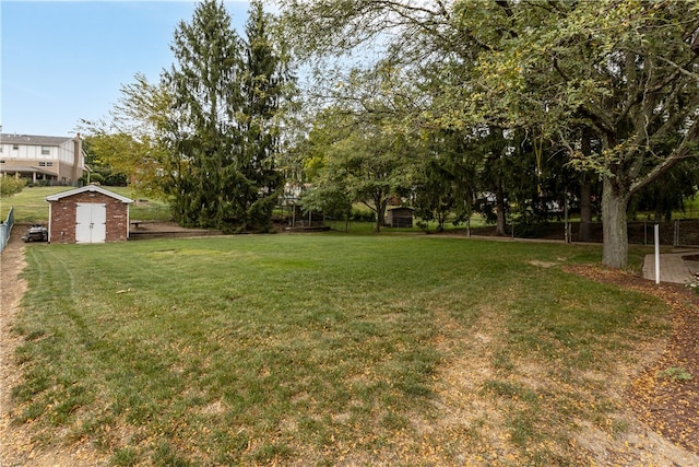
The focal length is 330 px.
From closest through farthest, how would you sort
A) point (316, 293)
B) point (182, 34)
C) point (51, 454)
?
point (51, 454), point (316, 293), point (182, 34)

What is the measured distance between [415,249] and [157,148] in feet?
58.7

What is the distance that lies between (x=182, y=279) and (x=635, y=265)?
1078cm

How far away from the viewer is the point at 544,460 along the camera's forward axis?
2.12m

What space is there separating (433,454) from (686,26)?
695 cm

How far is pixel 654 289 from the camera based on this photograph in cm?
609

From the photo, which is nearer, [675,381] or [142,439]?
[142,439]

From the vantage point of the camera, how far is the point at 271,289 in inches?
234

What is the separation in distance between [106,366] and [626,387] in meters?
4.85

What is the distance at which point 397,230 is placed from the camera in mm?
24797

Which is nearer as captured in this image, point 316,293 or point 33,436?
point 33,436

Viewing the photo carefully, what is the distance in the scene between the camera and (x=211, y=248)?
12.1 m

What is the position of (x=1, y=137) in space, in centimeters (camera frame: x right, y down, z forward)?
(-3963, -1095, 3772)

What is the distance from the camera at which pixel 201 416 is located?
2.52 meters

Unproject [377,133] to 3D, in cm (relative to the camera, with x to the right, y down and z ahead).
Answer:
(75, -268, 893)

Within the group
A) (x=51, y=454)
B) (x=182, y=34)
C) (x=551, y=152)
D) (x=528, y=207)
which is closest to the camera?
(x=51, y=454)

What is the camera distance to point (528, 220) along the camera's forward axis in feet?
55.2

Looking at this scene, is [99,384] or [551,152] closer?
[99,384]

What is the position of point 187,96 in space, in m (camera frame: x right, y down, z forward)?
(-10.16, -8.55, 20.73)

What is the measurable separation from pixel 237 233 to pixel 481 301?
18.2 m

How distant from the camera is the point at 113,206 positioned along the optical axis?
16188mm

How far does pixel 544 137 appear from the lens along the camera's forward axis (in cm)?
642

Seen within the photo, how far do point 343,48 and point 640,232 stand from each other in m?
15.7
